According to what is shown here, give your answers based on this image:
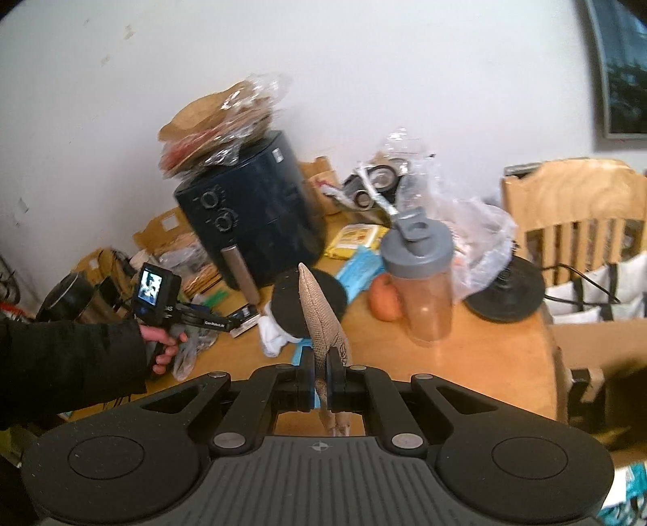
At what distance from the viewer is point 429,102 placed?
2.186 ft

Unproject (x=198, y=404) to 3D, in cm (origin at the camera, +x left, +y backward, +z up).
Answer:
(3.3, -7.4, -3.4)

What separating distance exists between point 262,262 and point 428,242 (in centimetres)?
37.5

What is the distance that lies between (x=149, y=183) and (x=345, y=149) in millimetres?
680

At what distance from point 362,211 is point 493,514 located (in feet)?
1.90

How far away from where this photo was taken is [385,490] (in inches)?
1.81

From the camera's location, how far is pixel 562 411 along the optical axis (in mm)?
262

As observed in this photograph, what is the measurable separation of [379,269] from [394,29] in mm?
615

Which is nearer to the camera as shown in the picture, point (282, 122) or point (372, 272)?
point (372, 272)

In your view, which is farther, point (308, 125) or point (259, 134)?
point (308, 125)

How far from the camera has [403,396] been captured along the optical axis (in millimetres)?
95

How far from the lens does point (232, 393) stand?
0.09 m

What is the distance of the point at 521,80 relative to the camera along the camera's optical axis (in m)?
0.56

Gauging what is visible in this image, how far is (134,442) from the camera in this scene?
2.02 inches

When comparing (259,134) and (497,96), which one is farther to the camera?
(497,96)

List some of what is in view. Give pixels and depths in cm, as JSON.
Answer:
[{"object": "orange fruit", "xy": [384, 300], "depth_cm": 44.4}, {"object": "grey-lidded shaker bottle", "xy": [420, 275], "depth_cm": 31.4}]

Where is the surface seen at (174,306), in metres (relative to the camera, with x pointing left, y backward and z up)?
(0.216, -0.417, -0.039)

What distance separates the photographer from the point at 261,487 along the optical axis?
4.7 centimetres
